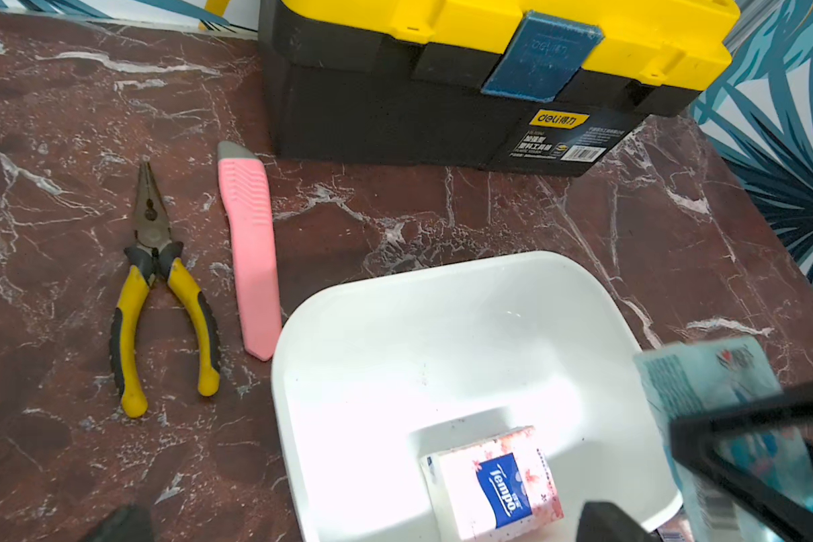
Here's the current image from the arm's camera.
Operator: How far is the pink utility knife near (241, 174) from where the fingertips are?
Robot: approx. 27.4 centimeters
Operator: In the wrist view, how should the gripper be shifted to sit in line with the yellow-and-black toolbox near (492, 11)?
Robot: right: 7.7 centimeters, then up: 9.3 centimeters
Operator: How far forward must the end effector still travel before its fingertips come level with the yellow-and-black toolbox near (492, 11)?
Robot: approx. 24.2 centimeters
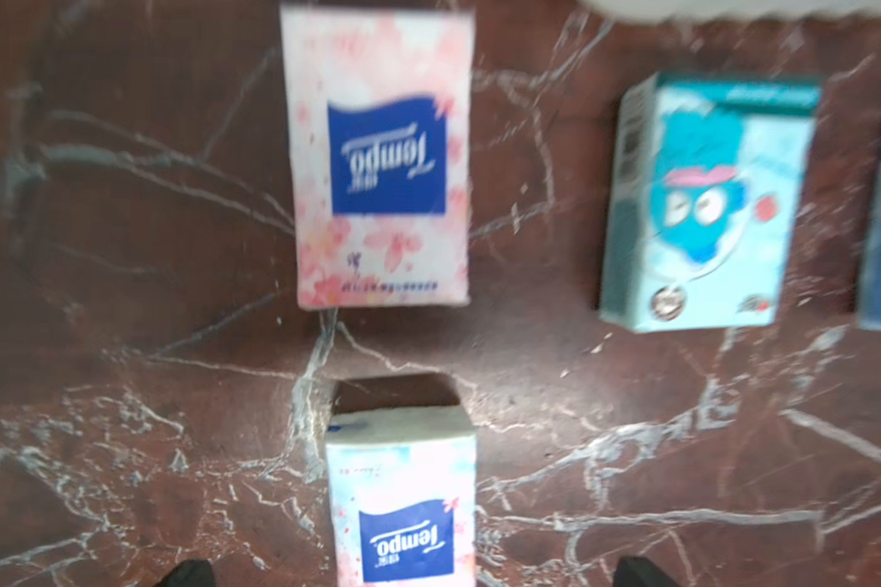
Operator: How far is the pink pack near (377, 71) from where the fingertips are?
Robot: approx. 11.8 centimeters
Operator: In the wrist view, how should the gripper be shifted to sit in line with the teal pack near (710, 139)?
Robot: right: 8.9 centimeters, then up: 8.0 centimeters
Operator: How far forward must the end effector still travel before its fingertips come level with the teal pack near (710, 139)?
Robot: approx. 7.6 centimeters
